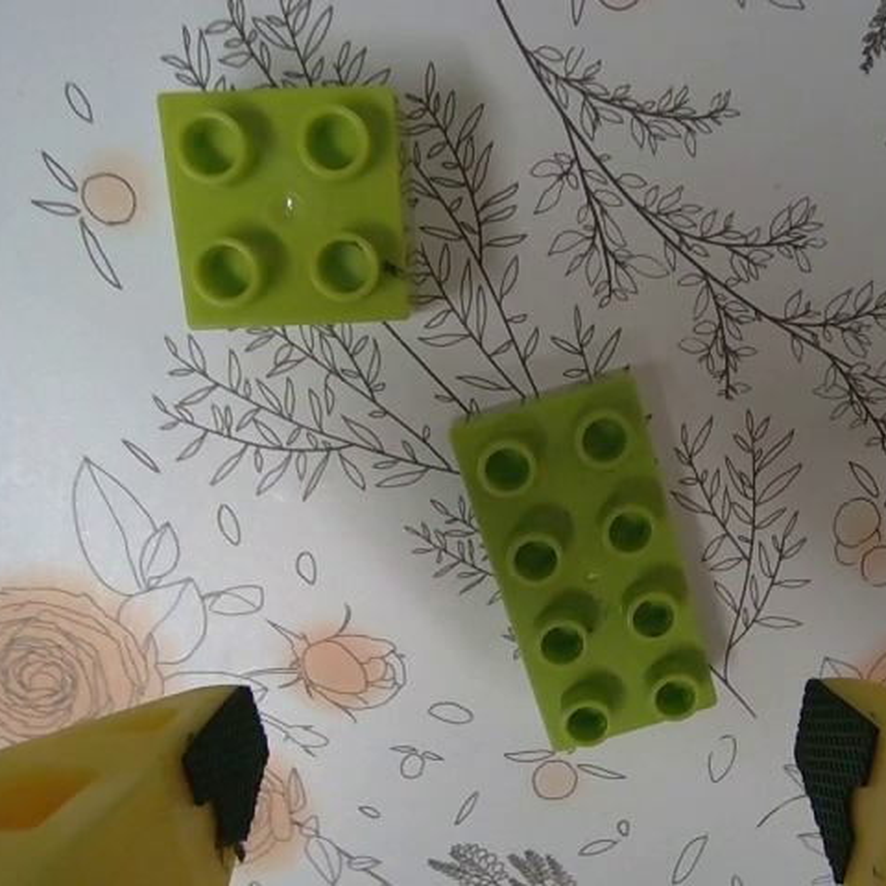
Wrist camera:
After turning the image a quarter turn clockwise, would the long brick near 584,558 sit below or above the square brick near 285,207? below
Which direction, right or left, would you tug the square brick near 285,207 to get it nearer the middle of the image? right
